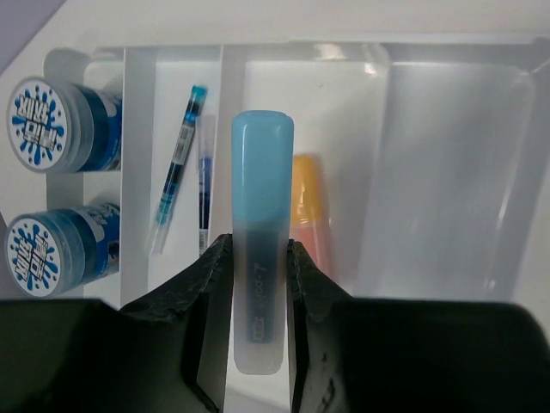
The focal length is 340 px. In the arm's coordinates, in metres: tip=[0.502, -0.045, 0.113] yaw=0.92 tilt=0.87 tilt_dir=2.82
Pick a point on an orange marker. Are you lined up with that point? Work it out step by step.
Orange marker: pixel (310, 230)
Where the gripper would land if lowered vertically: (261, 247)
Offset right in the picture ≈ 0.000 m
Offset up in the picture ≈ -0.003 m
Picture right, in the arm's axes = (cos(yaw), sin(yaw)) = (cos(0.92), sin(0.92)) = (0.606, 0.796)
Picture up, in the arm's axes = (-sin(yaw), cos(yaw)) = (-0.796, 0.606)
Move = offset right * picture right + offset up * picture up = 0.000 * (0.606, 0.796) + (-0.003) * (-0.796, 0.606) = (0.002, -0.002) m
Target = tip + move = (0.502, -0.045) + (0.002, -0.002) = (0.504, -0.047) m
Distance to move = sqrt(0.002^2 + (-0.002)^2) = 0.003 m
Lined up (within 0.02 m)? 0.003 < 0.02, so yes
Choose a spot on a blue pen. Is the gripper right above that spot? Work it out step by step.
Blue pen: pixel (165, 210)
Where the gripper would land if lowered vertically: (261, 247)
Offset right in the picture ≈ -0.122 m
Offset up in the picture ≈ 0.007 m
Picture right, in the arm's axes = (cos(yaw), sin(yaw)) = (cos(0.92), sin(0.92)) = (0.606, 0.796)
Picture up, in the arm's axes = (-sin(yaw), cos(yaw)) = (-0.796, 0.606)
Move = offset right * picture right + offset up * picture up = -0.122 * (0.606, 0.796) + 0.007 * (-0.796, 0.606) = (-0.080, -0.093) m
Target = tip + move = (0.502, -0.045) + (-0.080, -0.093) = (0.422, -0.138) m
Distance to move = sqrt((-0.080)^2 + (-0.093)^2) = 0.123 m
Lined up (within 0.02 m)? 0.123 >= 0.02, so no
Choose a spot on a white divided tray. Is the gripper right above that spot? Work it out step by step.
White divided tray: pixel (428, 133)
Where the gripper would land if lowered vertically: (261, 247)
Offset right in the picture ≈ 0.071 m
Offset up in the picture ≈ 0.059 m
Picture right, in the arm's axes = (cos(yaw), sin(yaw)) = (cos(0.92), sin(0.92)) = (0.606, 0.796)
Picture up, in the arm's axes = (-sin(yaw), cos(yaw)) = (-0.796, 0.606)
Move = offset right * picture right + offset up * picture up = 0.071 * (0.606, 0.796) + 0.059 * (-0.796, 0.606) = (-0.004, 0.092) m
Target = tip + move = (0.502, -0.045) + (-0.004, 0.092) = (0.498, 0.047) m
Distance to move = sqrt((-0.004)^2 + 0.092^2) = 0.092 m
Lined up (within 0.02 m)? 0.092 >= 0.02, so no
